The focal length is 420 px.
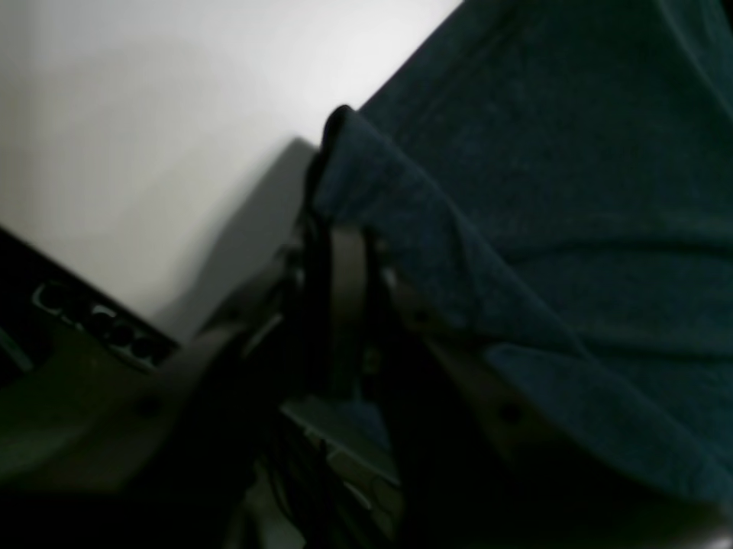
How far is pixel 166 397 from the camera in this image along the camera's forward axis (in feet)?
0.20

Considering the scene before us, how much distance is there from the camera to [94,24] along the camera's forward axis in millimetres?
106

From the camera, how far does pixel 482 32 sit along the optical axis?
16.5 centimetres

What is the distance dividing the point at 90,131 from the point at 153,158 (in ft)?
0.06

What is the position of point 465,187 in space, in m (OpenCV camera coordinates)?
(0.037, -0.033, 0.161)

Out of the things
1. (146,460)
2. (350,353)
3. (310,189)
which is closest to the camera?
(146,460)

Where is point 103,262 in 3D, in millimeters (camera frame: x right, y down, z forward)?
(-74, -3, 110)

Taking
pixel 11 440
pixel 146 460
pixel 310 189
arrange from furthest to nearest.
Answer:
pixel 11 440, pixel 310 189, pixel 146 460

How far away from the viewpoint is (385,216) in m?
0.14

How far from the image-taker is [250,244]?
0.427 feet

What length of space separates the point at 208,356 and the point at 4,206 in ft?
0.26

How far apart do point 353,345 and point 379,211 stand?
0.05 meters

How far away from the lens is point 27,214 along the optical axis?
10.1cm

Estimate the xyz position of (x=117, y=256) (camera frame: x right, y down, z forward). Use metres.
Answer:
(-0.071, -0.005, 0.112)

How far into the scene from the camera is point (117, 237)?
0.11 meters

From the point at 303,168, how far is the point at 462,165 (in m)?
0.06

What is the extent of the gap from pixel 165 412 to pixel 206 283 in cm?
7.1

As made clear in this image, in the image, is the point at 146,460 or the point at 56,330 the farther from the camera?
the point at 56,330

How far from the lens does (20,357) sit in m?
0.64

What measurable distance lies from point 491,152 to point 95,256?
144 mm

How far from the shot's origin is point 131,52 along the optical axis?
111mm

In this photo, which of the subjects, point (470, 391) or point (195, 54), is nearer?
point (470, 391)

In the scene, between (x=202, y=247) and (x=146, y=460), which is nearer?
(x=146, y=460)
